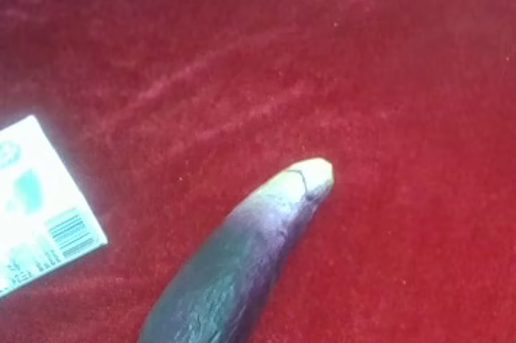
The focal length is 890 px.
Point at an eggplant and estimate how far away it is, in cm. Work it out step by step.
Pixel: (224, 289)
Opposite edges: (194, 254), (267, 296)
Size in pixels = sqrt((267 - 194)**2 + (296 - 254)**2) = 84 px
Real size ~ 3.9 cm
Depth = focal length * real size / size in pixels = 890 * 3.9 / 84 = 41.3 cm
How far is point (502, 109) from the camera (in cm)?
50.8
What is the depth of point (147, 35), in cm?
56.3
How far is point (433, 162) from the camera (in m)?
0.488
